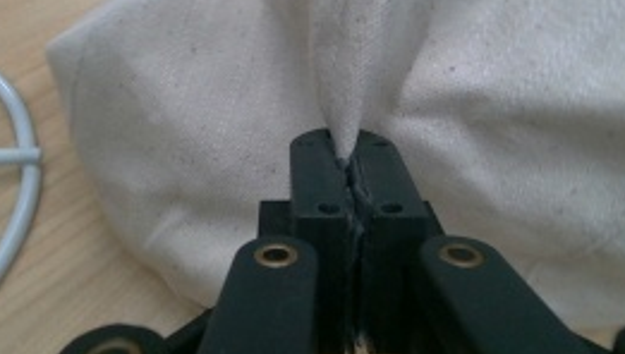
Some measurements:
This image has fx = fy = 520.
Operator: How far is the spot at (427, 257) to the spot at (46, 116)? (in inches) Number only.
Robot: 6.1
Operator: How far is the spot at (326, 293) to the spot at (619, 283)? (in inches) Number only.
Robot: 3.1
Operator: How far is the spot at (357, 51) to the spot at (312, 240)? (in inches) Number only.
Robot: 1.6
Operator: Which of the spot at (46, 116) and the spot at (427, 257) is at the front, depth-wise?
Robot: spot at (427, 257)
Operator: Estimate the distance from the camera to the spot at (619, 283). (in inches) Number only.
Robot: 4.8
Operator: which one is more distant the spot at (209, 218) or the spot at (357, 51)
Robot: spot at (209, 218)
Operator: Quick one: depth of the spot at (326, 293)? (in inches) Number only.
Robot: 3.2
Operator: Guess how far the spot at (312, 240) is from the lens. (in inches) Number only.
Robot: 3.1
